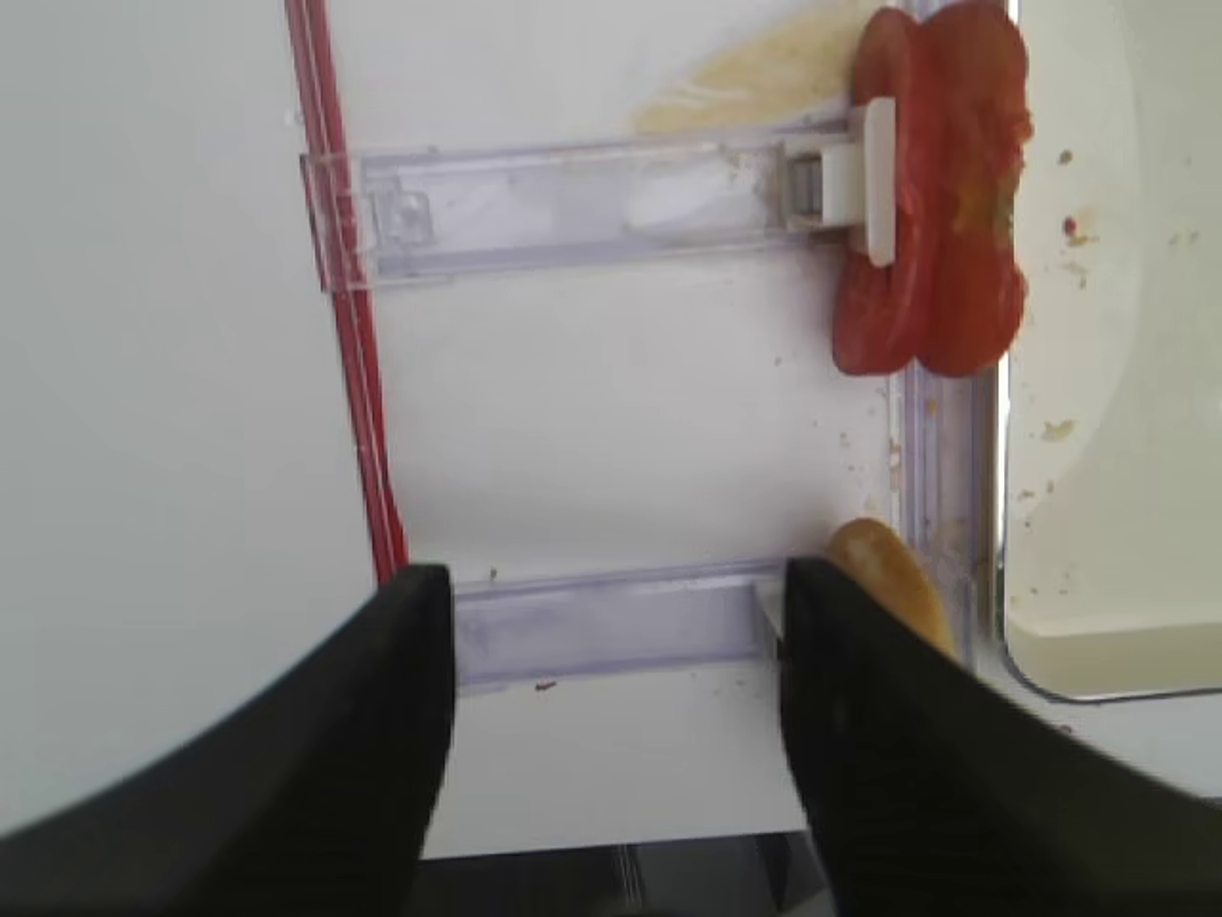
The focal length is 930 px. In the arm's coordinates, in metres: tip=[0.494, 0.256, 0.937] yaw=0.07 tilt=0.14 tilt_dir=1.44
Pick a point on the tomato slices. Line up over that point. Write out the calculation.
Tomato slices: at (938, 191)
Going straight down, the gripper lands at: (596, 375)
Gap right in the picture ≈ 0.083 m
Gap up in the picture ≈ 0.053 m
Picture right, in the arm's axes = (cos(yaw), sin(yaw)) = (cos(0.07), sin(0.07)) = (0.998, 0.070)
Picture up, in the arm's axes = (-sin(yaw), cos(yaw)) = (-0.070, 0.998)
Move = gap right · picture right + gap up · picture up = 0.083 · (0.998, 0.070) + 0.053 · (-0.070, 0.998) = (0.079, 0.059) m
New position = tip + move = (0.494, 0.256) + (0.079, 0.059) = (0.573, 0.315) m
Distance to move = √(0.079² + 0.059²) = 0.099 m
Already lined up (within 0.02 m)? 0.099 ≥ 0.02, so no
